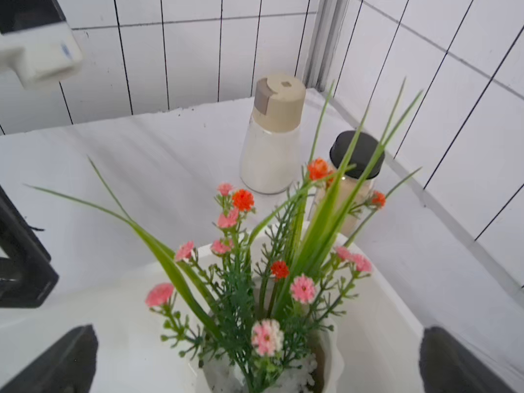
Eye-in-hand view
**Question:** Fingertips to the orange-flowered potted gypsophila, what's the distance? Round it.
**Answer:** About 7 cm.

